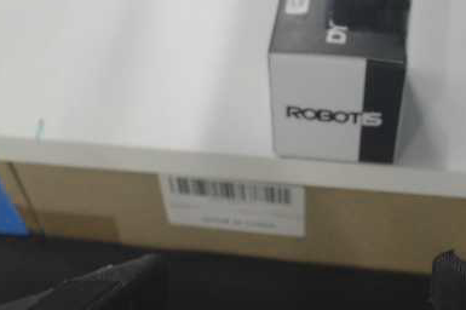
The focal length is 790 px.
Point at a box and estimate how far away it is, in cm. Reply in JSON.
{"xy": [338, 49], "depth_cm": 26.8}
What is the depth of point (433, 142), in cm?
31.7
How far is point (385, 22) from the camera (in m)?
0.28
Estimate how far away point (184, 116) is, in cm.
32.8
